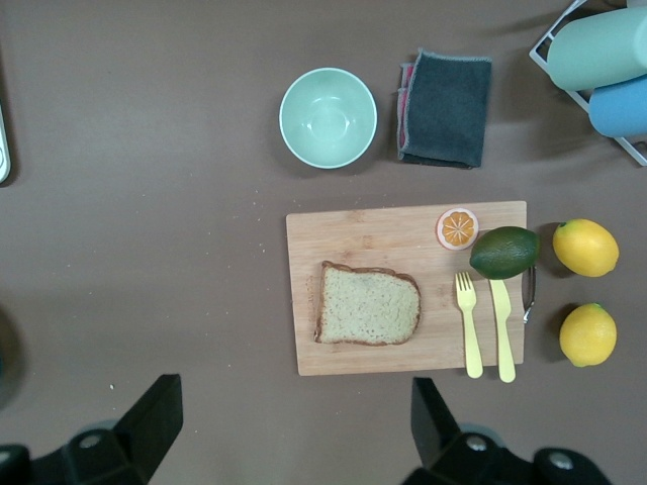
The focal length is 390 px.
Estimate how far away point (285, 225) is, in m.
0.557
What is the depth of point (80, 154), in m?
0.546
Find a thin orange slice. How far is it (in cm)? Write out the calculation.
Position in the image: (459, 228)
Edges: (436, 229), (478, 229)
Size in pixels = 478 - 436 = 42 px
Actual size ≈ 5.8 cm
Depth = focal length * actual size / size in pixels = 390 * 5.8 / 42 = 53.9 cm
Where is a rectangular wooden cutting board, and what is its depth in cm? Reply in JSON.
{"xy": [379, 227], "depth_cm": 54.1}
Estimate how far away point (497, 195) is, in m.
0.542
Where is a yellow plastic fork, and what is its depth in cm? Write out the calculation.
Position in the image: (469, 323)
Edges: (463, 272), (477, 378)
Size in pixels = sqrt((477 - 463)^2 + (378 - 272)^2) = 107 px
Actual size ≈ 15.9 cm
Depth = focal length * actual size / size in pixels = 390 * 15.9 / 107 = 58.0 cm
